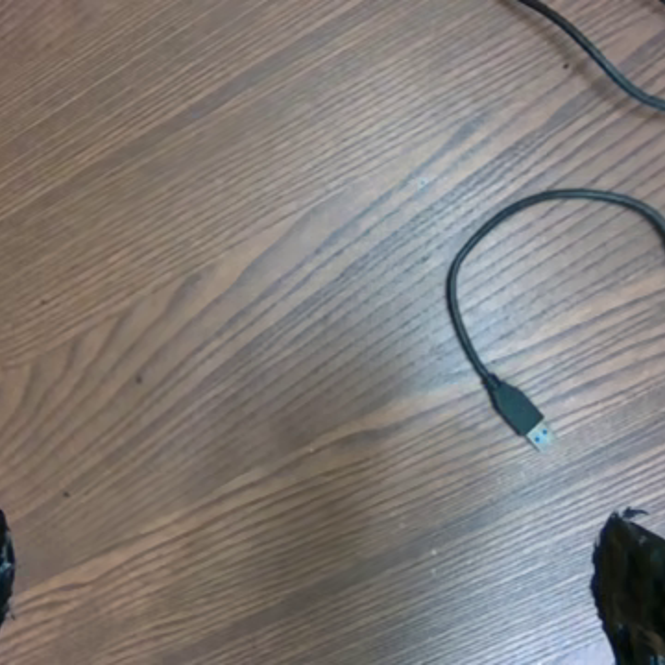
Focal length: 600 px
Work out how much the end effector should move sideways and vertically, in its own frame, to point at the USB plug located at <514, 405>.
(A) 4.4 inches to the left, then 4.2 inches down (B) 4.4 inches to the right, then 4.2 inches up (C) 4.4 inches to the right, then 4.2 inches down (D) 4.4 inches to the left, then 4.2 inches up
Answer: (C) 4.4 inches to the right, then 4.2 inches down
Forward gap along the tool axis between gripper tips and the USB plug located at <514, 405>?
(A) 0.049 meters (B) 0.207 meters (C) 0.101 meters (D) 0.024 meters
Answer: (B) 0.207 meters
